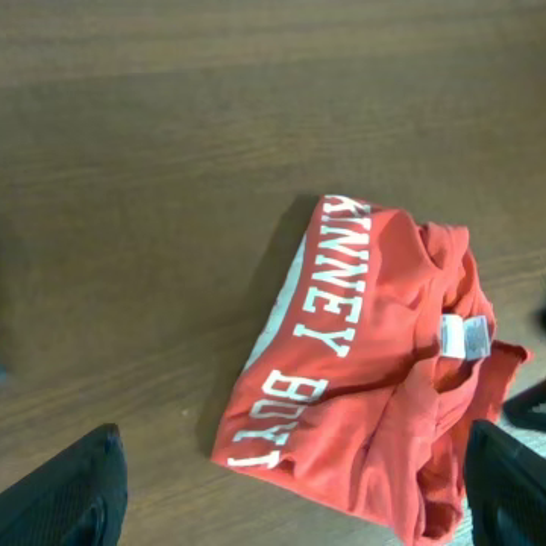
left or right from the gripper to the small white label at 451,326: Right.
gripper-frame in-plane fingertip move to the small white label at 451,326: 4.8 inches to the right; 5.5 inches down.
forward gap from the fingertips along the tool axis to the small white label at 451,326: 10.4 inches.
